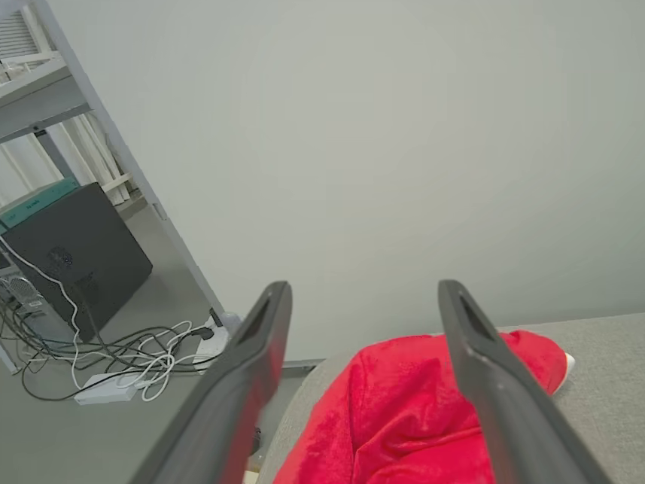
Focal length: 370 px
Input: is the dark computer tower at <72, 254> nearer to camera compared to the plain pale wall at <419, 128>
Yes or no?
Output: no
Input: Roughly how far is the spot at <350, 132> from the plain pale wall at <419, 128> in the actual scene?
Output: 0.10 m
Input: depth of the spot at <175, 125>
Output: 0.63 m
Input: What's the z-distance of the spot at <350, 132> from the camera?
Output: 0.56 m
Input: How much distance separates the camera from the spot at <14, 310>?
Output: 1.31 m
